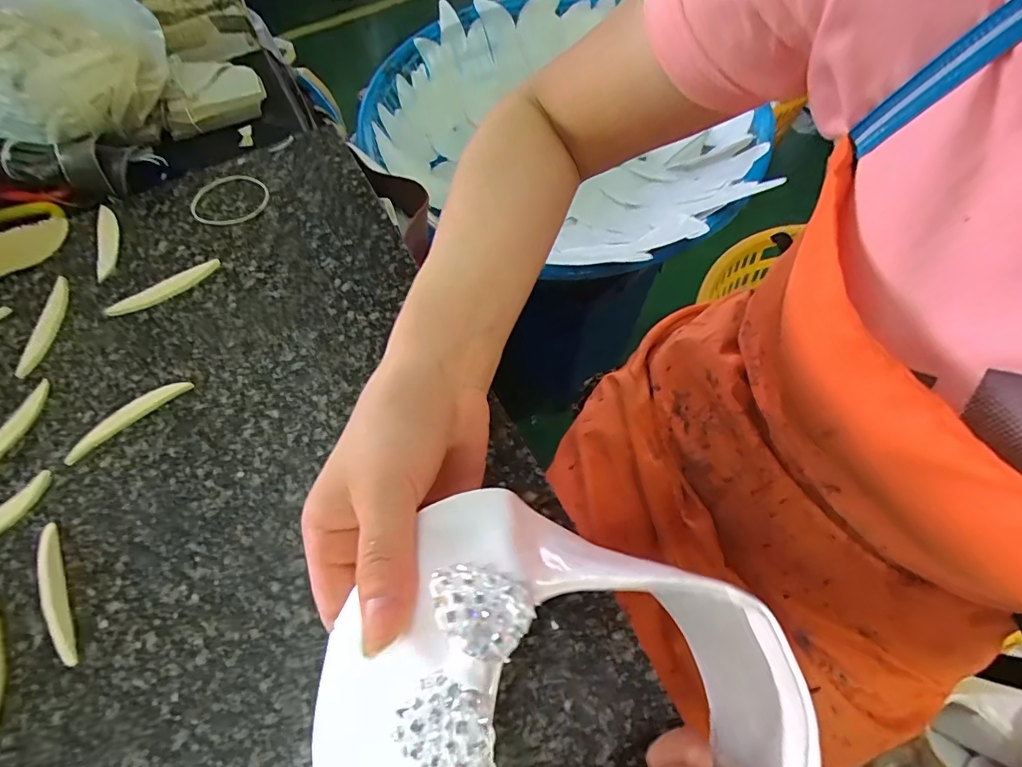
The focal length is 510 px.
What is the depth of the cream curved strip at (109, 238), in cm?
38.5
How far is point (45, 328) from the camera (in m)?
0.35
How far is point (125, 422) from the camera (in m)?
0.32
